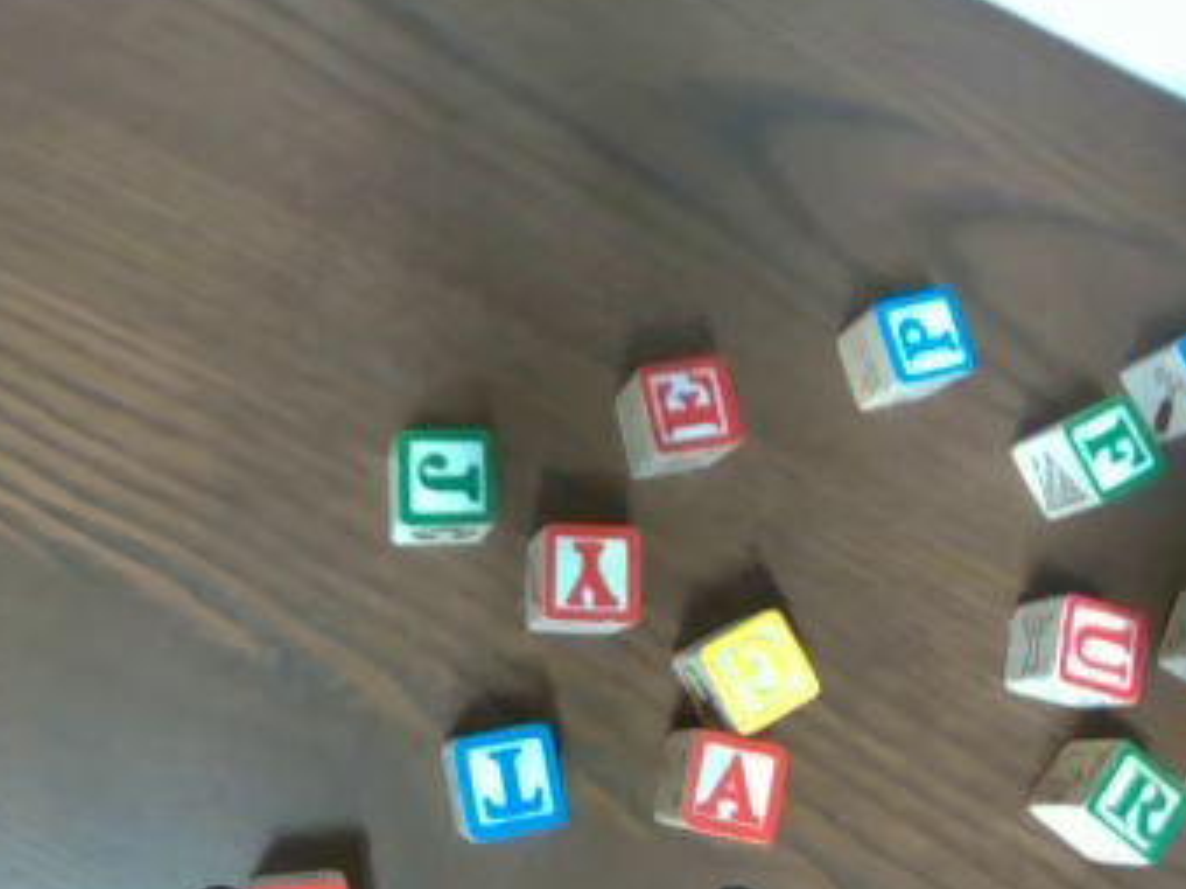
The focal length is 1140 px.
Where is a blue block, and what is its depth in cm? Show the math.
Pixel: (509, 789)
Edge pixels: (451, 794), (558, 773)
Size in pixels = √((558 - 451)² + (794 - 773)²) = 109 px
Physical size ≈ 3.2 cm
Distance from the camera = focal length × physical size / size in pixels = 1140 × 3.2 / 109 = 33.5 cm
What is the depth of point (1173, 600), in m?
0.410
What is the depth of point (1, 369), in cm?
36.9
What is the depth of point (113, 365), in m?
0.374
